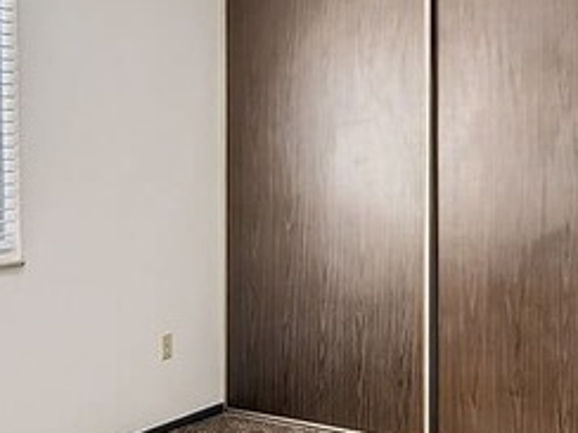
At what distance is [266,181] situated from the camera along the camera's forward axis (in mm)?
4646

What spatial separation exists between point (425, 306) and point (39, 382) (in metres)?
1.53

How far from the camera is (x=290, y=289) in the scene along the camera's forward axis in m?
4.57

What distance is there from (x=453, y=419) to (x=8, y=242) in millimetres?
1861

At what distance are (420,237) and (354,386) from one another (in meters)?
0.74

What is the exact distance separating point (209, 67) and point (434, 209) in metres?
1.30

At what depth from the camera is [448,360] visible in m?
4.09

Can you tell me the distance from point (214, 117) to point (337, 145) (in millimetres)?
672

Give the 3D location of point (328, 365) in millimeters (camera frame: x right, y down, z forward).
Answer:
(176, 661, 4449)

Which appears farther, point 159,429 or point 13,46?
point 159,429

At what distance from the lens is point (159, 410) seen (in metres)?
4.46

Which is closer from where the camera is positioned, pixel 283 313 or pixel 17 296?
pixel 17 296

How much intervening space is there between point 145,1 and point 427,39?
1188 mm

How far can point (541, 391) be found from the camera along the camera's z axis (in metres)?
3.82

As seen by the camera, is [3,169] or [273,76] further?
[273,76]

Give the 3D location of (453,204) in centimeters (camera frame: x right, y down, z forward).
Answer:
(67, -5, 406)

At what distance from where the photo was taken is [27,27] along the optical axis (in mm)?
3818

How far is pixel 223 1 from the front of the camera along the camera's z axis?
15.6ft

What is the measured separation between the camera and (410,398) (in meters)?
4.19

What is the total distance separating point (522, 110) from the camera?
3.83 metres

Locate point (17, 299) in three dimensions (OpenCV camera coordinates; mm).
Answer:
(-970, 303, 3781)
